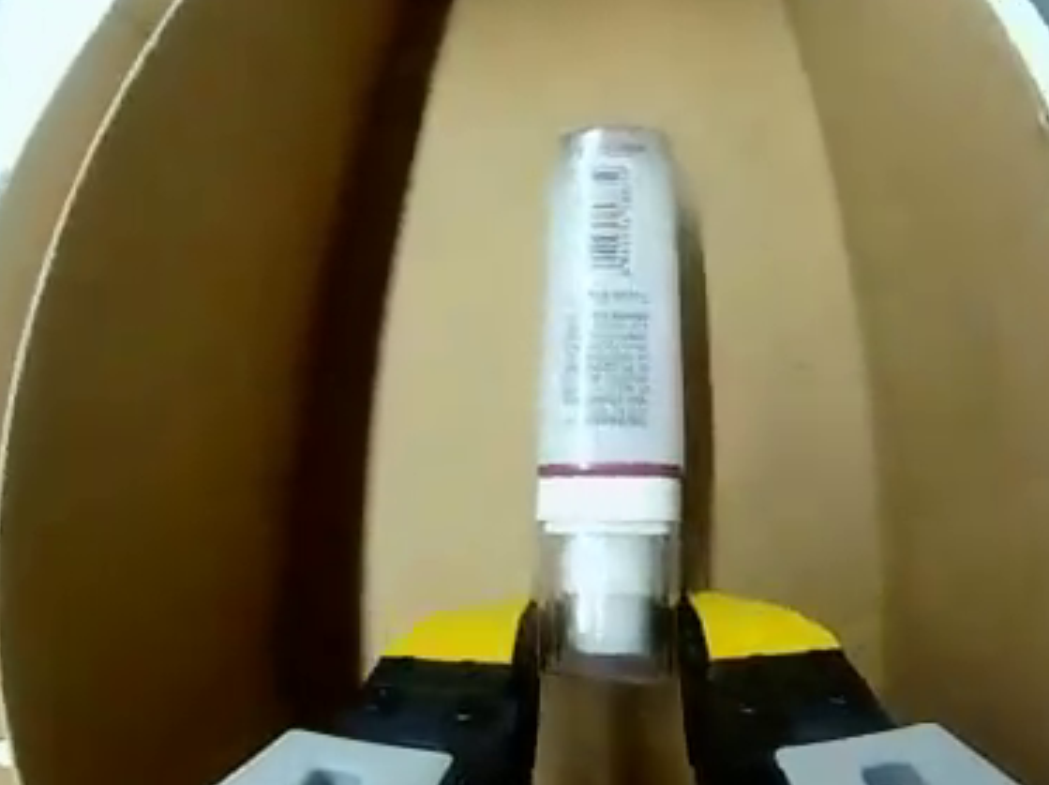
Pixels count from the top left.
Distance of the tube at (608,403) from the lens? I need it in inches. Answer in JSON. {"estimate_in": 4.5}
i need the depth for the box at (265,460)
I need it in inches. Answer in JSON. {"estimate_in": 4.7}
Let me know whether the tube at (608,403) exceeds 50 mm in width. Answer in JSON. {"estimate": false}
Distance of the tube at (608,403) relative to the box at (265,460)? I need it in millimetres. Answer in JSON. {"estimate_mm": 83}
